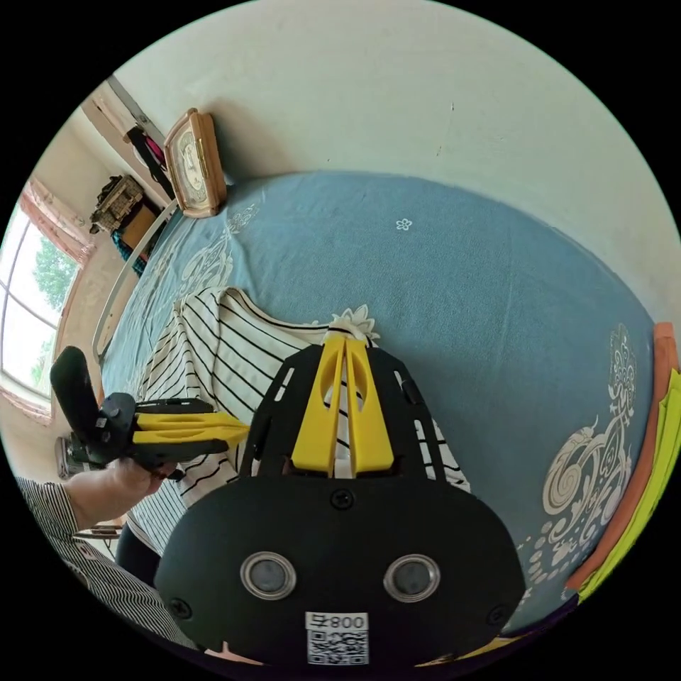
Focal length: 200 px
what is distance of point (258, 316) to the camera
[millimeters] Digits only.
312
Range to point (398, 299) in millimeters? Digits only.
255
What's the length of the vector from point (268, 311) to point (398, 299) in millimeters? Digits only.
208
